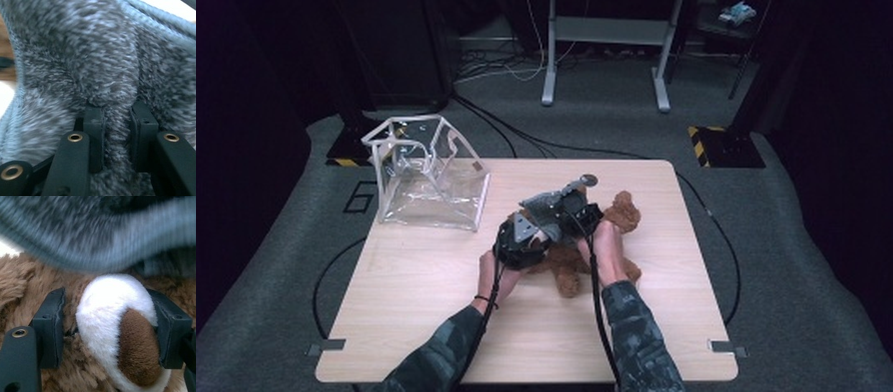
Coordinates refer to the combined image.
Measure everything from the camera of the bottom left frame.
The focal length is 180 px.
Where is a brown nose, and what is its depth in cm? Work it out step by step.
Location: (138, 347)
Edges: (120, 349), (157, 346)
Apparent size = sqrt((157 - 120)^2 + (349 - 346)^2) = 37 px
True size ≈ 1.6 cm
Depth = focal length * true size / apparent size = 180 * 1.6 / 37 = 7.8 cm
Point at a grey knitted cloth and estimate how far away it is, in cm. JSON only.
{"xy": [96, 233], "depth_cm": 10.3}
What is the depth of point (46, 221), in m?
0.096
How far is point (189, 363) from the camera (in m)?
0.068
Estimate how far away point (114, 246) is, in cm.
10.3
